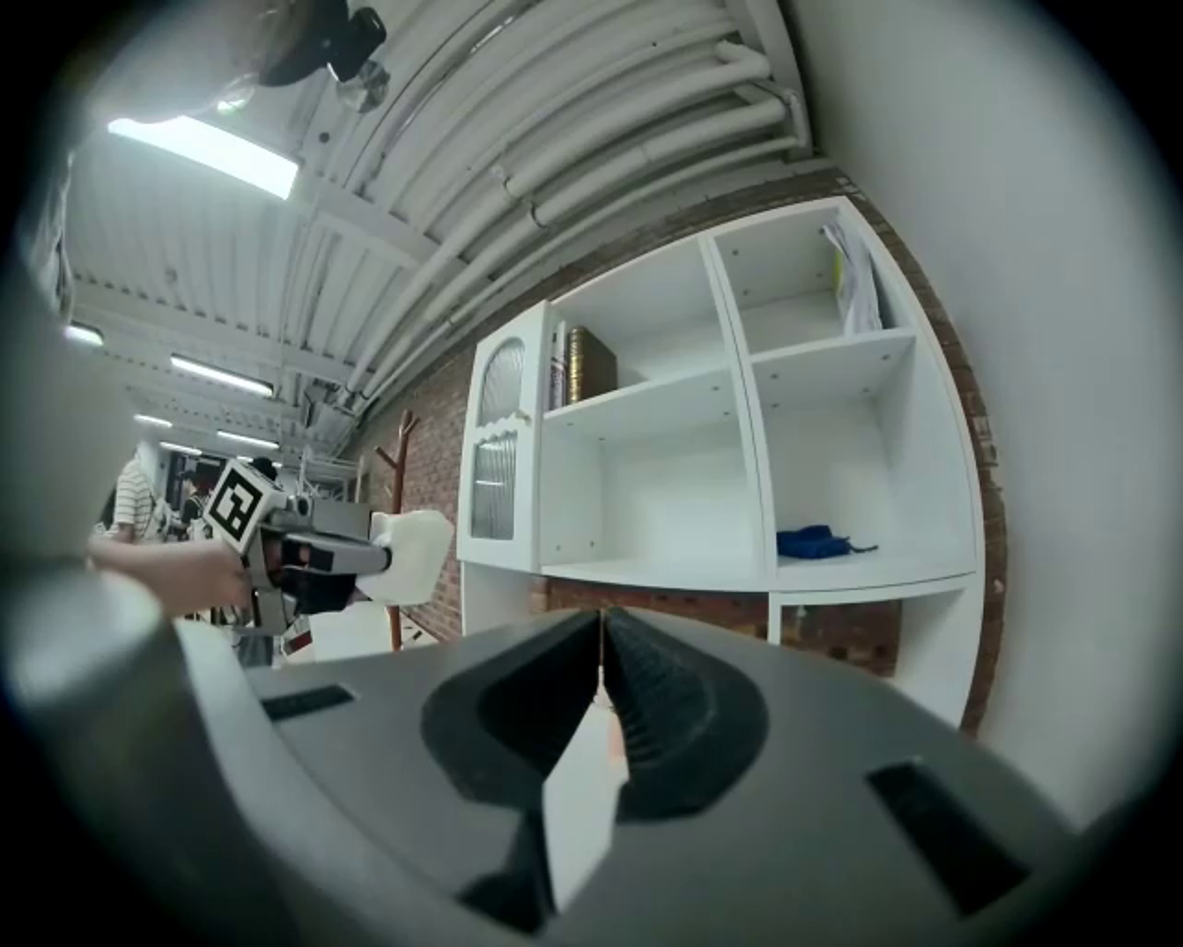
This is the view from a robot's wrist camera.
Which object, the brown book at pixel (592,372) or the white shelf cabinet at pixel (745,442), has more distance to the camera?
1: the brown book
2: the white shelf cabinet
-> 1: the brown book
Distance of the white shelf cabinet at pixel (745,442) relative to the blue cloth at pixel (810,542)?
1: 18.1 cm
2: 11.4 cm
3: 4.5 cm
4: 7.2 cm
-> 1: 18.1 cm
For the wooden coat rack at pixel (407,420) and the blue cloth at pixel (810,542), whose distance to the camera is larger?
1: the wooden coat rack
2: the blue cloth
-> 1: the wooden coat rack
